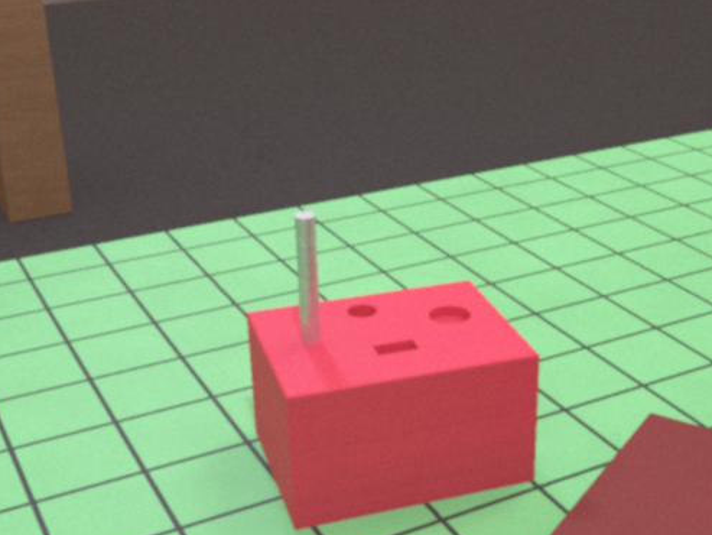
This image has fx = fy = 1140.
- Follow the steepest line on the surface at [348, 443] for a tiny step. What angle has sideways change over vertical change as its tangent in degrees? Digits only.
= 0
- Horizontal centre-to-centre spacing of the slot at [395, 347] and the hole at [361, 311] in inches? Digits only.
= 1.2
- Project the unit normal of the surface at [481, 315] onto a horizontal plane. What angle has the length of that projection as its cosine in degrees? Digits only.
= 90
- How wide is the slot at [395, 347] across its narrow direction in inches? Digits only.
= 0.3
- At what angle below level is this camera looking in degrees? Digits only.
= 23
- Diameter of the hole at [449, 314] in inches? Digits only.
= 0.6
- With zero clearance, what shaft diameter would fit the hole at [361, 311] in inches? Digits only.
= 0.4
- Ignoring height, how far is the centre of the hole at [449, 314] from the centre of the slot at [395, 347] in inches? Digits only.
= 1.2
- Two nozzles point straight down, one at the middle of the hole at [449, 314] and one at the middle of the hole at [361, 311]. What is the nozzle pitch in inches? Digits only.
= 1.2
